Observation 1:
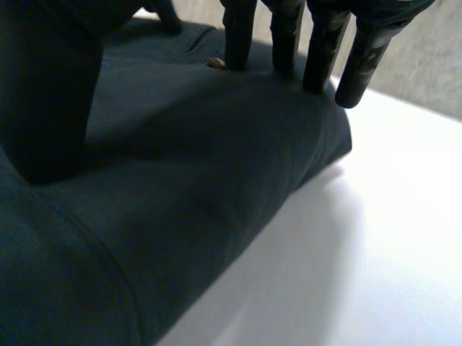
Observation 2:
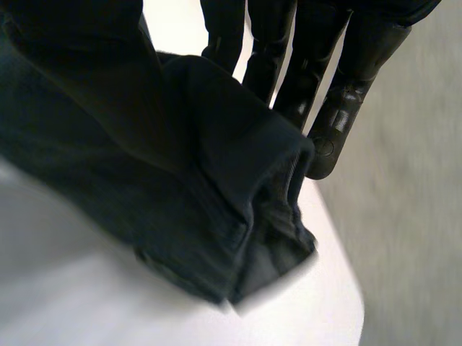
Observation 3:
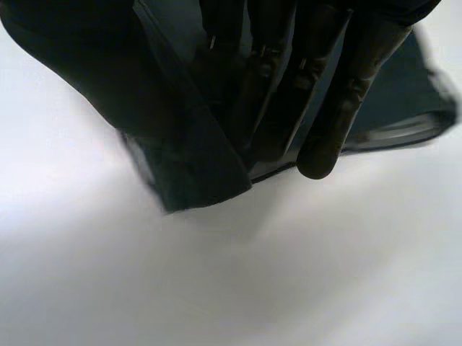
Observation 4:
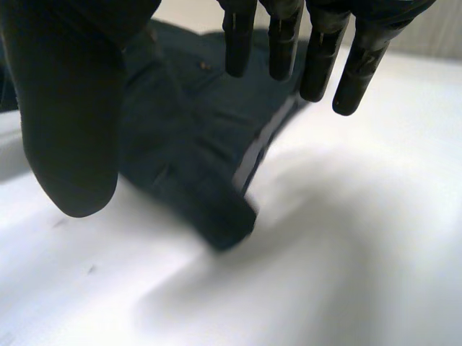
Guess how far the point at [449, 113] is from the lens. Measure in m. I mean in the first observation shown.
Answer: 0.469 meters
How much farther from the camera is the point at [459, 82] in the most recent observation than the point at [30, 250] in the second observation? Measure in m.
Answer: 0.194 meters
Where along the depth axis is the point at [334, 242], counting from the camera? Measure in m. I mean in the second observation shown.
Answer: 0.606 meters
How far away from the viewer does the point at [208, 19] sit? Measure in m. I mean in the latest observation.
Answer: 0.818 meters
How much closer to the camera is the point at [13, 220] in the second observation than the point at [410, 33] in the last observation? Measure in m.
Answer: 0.292 meters
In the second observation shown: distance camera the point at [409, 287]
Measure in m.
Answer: 0.550 meters
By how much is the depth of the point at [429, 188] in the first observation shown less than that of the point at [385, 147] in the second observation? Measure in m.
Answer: 0.198 meters
